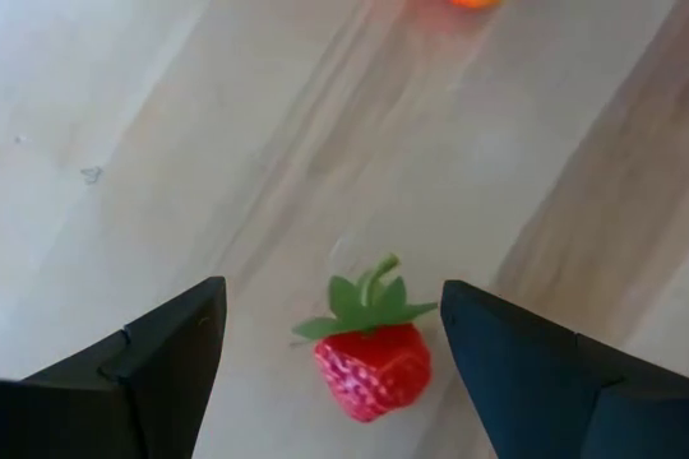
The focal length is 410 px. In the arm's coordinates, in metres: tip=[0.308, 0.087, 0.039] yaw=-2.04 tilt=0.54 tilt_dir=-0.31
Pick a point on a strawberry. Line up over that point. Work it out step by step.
Strawberry: at (370, 364)
Going straight down, the gripper lands at: (335, 305)
Error right in the image ≈ 0.009 m
Error up in the image ≈ -0.016 m
Image right, in the arm's axes = (cos(yaw), sin(yaw)) = (cos(-2.04), sin(-2.04)) = (-0.452, -0.892)
Image up, in the arm's axes = (-sin(yaw), cos(yaw)) = (0.892, -0.452)
Move = error right × image right + error up × image up = 0.009 × (-0.452, -0.892) + (-0.016) × (0.892, -0.452) = (-0.018, -0.001) m
Goal = tip + move = (0.308, 0.087) + (-0.018, -0.001) = (0.290, 0.086) m
Distance to move = √((-0.018)² + (-0.001)²) = 0.018 m
Lined up to begin with (within 0.02 m)? 0.018 < 0.02, so yes
